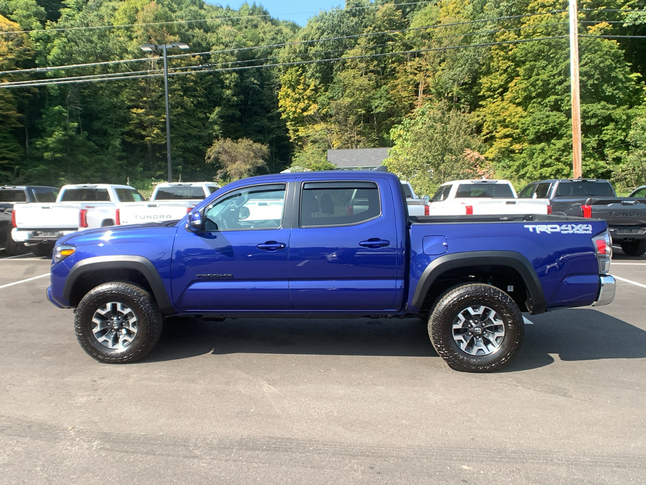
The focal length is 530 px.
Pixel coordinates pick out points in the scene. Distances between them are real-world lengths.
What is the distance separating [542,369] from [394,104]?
65.6 m

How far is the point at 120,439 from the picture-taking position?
3.63m

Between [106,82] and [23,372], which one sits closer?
[23,372]

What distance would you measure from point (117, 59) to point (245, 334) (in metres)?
62.9

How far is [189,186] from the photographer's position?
13.8 metres

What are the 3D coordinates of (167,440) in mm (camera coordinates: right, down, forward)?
(-1086, 1373, 3630)

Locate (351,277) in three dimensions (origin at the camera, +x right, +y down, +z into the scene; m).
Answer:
(0.27, 0.33, 5.02)

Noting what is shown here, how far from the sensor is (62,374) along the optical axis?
16.2 ft

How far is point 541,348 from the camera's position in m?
5.80

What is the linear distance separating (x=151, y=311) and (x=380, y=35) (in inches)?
2733

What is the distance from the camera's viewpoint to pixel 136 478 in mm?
3136

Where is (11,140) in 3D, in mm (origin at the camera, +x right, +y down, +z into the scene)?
(-27866, -9066, 45826)

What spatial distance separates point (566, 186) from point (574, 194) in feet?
1.01

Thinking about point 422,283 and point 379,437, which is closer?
point 379,437

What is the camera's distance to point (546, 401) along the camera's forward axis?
438cm

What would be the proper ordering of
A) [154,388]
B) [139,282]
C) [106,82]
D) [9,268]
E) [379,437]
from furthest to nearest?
[106,82] → [9,268] → [139,282] → [154,388] → [379,437]

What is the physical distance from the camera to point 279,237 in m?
5.05

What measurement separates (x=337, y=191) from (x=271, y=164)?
7016cm

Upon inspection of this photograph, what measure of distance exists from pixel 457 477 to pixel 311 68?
7551 centimetres

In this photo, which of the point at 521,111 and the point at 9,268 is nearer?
the point at 9,268

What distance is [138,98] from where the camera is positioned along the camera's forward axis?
61.3m

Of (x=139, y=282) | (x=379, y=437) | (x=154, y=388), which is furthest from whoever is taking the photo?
(x=139, y=282)

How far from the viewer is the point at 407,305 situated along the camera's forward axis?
16.7 feet
